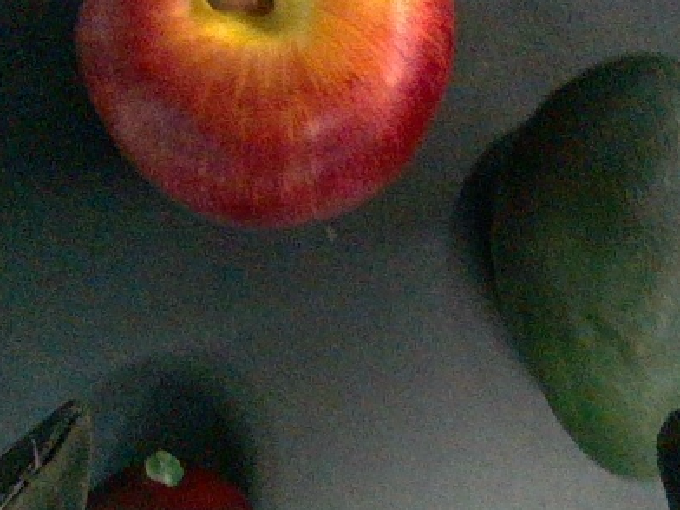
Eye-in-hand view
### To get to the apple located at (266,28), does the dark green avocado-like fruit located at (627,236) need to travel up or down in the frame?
up

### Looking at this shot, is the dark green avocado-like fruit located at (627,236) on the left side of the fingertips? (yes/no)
no

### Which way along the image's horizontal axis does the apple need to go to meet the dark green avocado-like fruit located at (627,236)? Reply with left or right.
right

